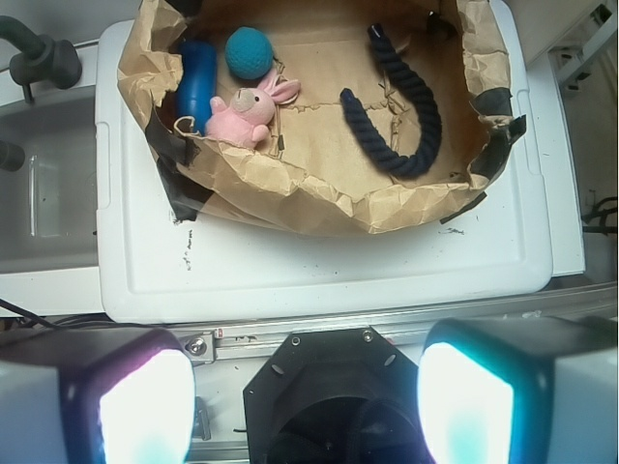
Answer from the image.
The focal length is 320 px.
the bunny at <248, 111> depth value: 26 centimeters
camera range to the spot at <99, 176>: 29 centimeters
closer: the spot at <124, 75> or the spot at <544, 164>: the spot at <124, 75>
the bunny at <248, 111> ↔ the spot at <99, 176> distance: 16 centimeters
distance from camera to the spot at <468, 256>: 29 centimeters
the spot at <427, 302> camera distance: 29 centimeters
Distance (the spot at <207, 36>, the spot at <468, 256>): 32 centimeters
